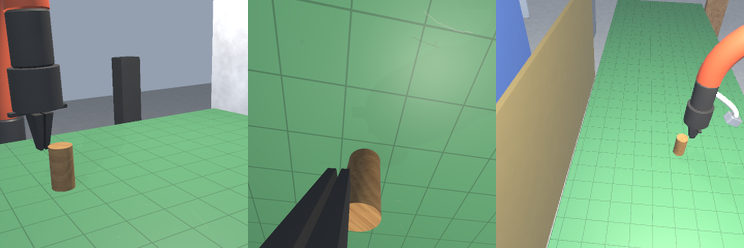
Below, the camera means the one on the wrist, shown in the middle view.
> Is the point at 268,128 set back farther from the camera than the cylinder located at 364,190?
Yes
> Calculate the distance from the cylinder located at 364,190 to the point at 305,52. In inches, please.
Around 4.5 inches
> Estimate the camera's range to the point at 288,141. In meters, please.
Around 0.158 meters
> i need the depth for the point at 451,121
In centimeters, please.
Around 14.1 centimeters
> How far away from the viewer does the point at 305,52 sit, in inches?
Around 4.7 inches
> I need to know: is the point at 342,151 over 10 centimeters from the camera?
Yes
